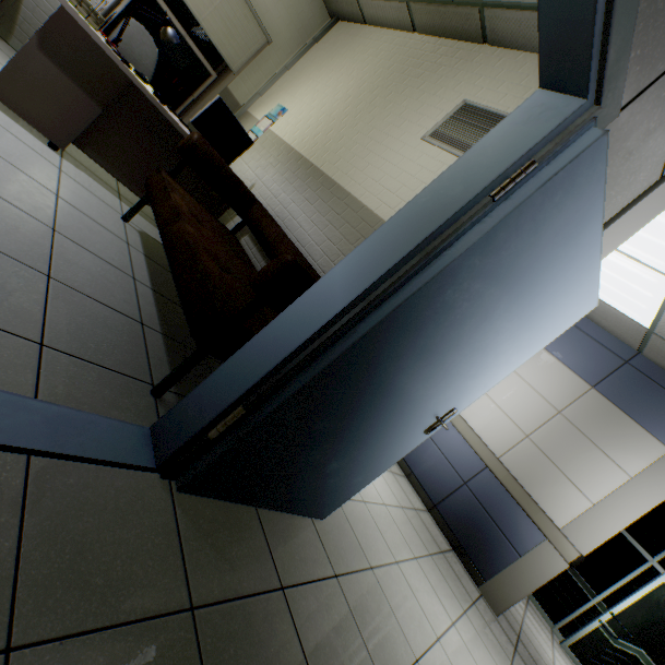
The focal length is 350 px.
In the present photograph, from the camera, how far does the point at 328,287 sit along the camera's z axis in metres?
1.36

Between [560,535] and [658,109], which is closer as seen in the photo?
[658,109]

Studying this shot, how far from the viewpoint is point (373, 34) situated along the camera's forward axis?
13.3 ft

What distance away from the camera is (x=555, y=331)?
1897 millimetres

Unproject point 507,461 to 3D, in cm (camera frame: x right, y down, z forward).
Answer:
(223, 164, 440)

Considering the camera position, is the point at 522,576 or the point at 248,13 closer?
the point at 522,576

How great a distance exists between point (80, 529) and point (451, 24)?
4.34 meters

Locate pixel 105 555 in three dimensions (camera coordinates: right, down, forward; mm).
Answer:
(-669, 657, 1037)

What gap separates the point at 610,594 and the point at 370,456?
274 inches

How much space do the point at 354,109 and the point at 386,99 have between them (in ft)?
1.15

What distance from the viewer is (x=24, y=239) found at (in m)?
1.75

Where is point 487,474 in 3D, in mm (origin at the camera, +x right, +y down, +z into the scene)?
(1996, 1822, 4445)

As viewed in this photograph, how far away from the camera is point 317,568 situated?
71.3 inches

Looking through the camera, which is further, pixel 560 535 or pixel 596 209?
pixel 560 535

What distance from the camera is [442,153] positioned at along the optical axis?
2656 millimetres

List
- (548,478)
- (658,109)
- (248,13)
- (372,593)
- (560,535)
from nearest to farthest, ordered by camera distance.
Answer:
(658,109)
(372,593)
(560,535)
(548,478)
(248,13)

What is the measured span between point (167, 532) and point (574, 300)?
210cm

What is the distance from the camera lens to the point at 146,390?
67.0 inches

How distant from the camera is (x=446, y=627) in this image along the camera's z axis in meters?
2.57

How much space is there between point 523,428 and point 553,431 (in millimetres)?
325

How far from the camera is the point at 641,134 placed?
144 centimetres

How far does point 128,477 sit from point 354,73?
4373 millimetres

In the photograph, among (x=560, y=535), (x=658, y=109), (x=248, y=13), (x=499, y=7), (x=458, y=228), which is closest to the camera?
(x=458, y=228)
